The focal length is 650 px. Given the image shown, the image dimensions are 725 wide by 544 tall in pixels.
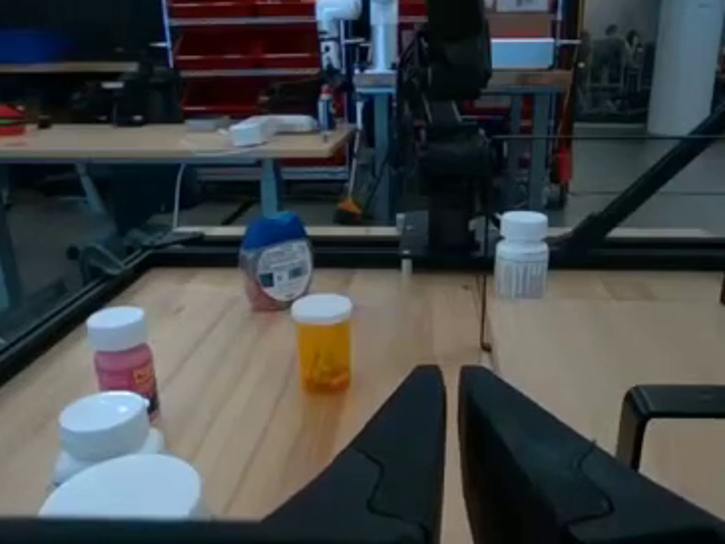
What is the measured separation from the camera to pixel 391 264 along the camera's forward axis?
778mm

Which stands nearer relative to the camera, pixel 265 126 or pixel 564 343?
pixel 564 343

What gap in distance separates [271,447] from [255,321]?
0.722ft

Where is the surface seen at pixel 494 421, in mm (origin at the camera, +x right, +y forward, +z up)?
(17, 83, -19)

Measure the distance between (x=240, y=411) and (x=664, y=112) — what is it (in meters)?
5.422

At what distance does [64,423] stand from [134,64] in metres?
5.034

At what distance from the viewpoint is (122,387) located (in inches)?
17.86

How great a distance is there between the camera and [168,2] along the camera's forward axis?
191.63 inches

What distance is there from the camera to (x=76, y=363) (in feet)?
1.838

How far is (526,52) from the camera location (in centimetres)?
240.1

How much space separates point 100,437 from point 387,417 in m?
0.260

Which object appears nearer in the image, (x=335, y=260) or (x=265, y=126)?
(x=335, y=260)

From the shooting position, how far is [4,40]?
4.914 m

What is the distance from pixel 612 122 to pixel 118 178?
380.0 cm

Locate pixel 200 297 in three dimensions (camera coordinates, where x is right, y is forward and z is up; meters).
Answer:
(-0.173, 0.702, -0.028)

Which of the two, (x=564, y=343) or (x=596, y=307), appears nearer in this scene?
(x=564, y=343)

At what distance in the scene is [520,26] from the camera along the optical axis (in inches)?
117.43

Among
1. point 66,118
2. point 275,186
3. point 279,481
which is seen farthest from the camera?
point 66,118

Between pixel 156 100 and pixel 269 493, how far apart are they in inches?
123.29

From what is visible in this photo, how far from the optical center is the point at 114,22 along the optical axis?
199.11 inches

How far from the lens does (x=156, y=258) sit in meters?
0.805

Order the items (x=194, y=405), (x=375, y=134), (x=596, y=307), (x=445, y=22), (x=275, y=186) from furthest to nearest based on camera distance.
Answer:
(x=375, y=134)
(x=275, y=186)
(x=445, y=22)
(x=596, y=307)
(x=194, y=405)

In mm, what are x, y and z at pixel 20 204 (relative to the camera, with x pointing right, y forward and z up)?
(-2446, 4776, 484)
